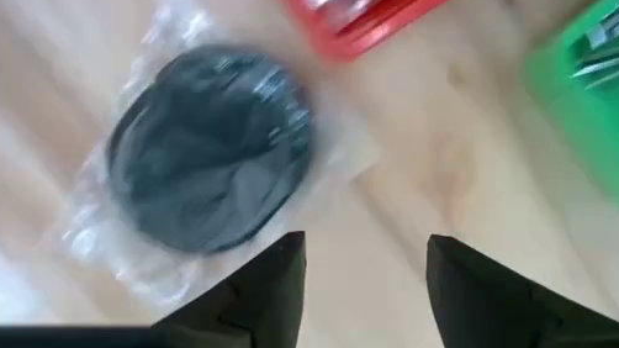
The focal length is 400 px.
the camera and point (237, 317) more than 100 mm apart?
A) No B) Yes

A

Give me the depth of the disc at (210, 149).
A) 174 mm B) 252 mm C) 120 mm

A

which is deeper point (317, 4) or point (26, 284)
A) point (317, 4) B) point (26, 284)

B

